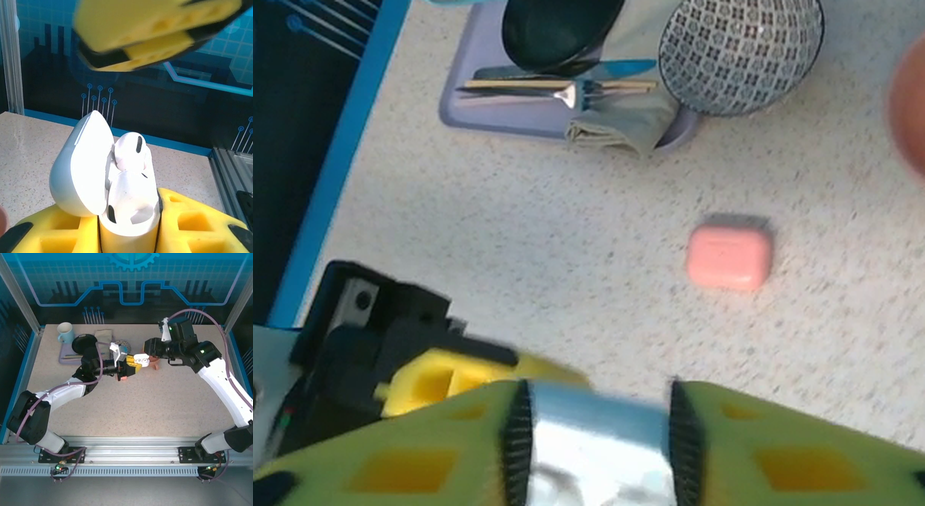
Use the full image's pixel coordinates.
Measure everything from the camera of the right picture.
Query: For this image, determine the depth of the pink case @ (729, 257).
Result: 41.3 cm
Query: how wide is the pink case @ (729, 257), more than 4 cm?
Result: yes
